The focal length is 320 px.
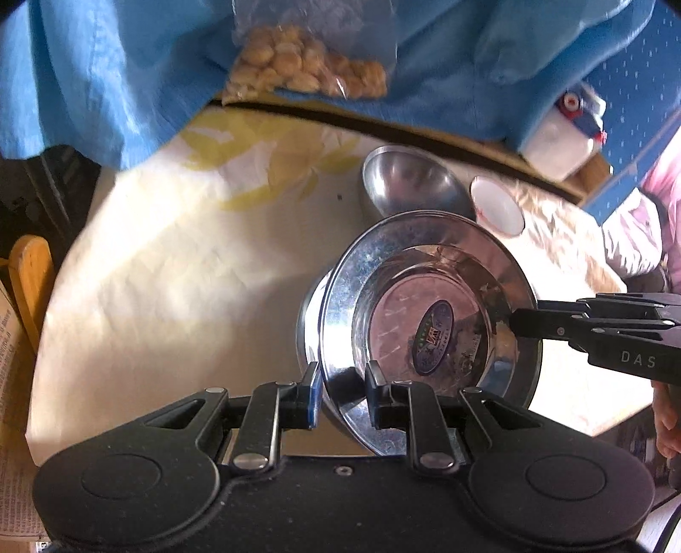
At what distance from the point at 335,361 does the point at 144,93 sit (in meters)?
0.278

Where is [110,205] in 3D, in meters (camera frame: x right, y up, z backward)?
(-0.190, 0.069, -0.202)

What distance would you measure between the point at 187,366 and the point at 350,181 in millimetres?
233

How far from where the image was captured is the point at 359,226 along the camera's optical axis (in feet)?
0.987

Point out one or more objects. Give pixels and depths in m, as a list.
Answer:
- steel plate (430, 306): 0.192 m
- white bottle (562, 141): 0.315 m
- steel bowl (409, 179): 0.310 m
- table (170, 255): 0.229 m

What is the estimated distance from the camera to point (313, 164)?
0.303 metres

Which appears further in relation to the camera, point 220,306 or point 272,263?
point 272,263

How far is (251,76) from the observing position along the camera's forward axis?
24.4cm

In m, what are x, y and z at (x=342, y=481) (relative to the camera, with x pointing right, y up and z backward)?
(0.000, -0.038, -0.055)

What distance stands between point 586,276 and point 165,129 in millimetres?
592

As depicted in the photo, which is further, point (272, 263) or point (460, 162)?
point (460, 162)

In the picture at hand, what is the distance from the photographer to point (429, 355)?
0.188 metres

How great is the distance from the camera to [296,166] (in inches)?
11.70

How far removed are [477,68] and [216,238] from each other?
1.223 feet

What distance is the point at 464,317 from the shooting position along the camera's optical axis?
19.5cm

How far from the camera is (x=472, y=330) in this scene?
0.194 meters

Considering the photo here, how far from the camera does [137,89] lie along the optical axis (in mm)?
189

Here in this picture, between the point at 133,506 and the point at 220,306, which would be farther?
the point at 220,306
